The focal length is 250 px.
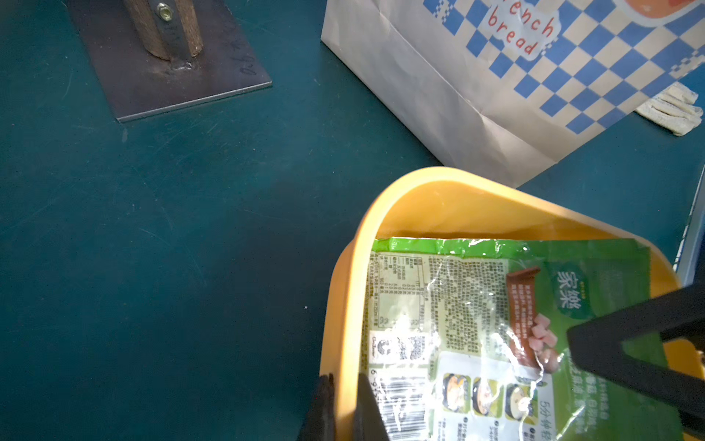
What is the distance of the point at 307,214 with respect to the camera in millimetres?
215

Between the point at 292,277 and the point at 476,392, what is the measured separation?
13.9cm

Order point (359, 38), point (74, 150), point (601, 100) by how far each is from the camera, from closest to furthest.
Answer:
point (601, 100) < point (74, 150) < point (359, 38)

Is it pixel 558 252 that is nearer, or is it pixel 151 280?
pixel 558 252

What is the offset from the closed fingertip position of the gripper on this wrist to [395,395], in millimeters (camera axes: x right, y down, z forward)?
(24, 26, 31)

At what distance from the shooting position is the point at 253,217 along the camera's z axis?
0.670 feet

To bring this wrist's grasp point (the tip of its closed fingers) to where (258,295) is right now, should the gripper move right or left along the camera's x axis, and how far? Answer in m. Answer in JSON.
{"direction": "left", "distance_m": 0.068}

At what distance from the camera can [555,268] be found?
142 millimetres

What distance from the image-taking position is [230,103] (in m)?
0.232

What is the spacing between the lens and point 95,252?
173 millimetres

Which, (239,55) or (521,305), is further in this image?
(239,55)

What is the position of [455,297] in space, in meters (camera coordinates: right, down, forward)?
(0.061, 0.033, 0.141)

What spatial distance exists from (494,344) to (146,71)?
33.6 centimetres

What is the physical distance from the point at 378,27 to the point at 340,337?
257 mm

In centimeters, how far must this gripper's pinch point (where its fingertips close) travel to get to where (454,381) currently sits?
7.3

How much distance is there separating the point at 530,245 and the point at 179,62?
313 millimetres

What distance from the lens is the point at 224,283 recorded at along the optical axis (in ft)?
0.606

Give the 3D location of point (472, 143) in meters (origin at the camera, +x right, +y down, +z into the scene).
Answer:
(0.115, -0.081, 0.229)

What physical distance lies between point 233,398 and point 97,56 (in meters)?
0.289

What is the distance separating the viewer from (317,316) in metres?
0.191

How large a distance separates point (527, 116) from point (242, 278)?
0.812ft

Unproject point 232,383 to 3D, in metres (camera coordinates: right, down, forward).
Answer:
(-0.079, 0.093, 0.167)

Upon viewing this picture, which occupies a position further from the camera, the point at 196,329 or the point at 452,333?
the point at 196,329

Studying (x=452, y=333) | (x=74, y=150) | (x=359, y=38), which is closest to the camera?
(x=452, y=333)

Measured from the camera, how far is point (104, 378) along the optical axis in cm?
15.4

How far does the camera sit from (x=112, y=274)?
0.171 meters

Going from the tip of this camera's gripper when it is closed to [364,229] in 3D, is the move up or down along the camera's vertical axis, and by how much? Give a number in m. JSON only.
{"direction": "up", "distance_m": 0.053}
